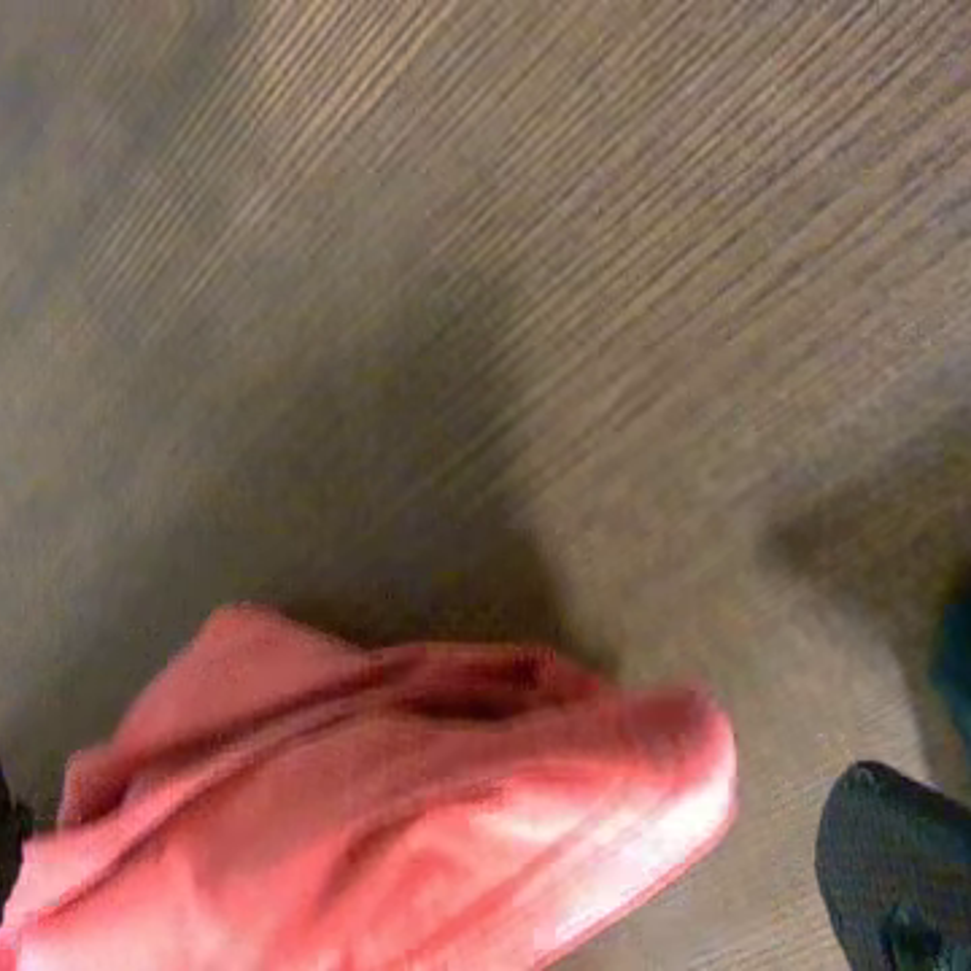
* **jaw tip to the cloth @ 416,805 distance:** 2 in
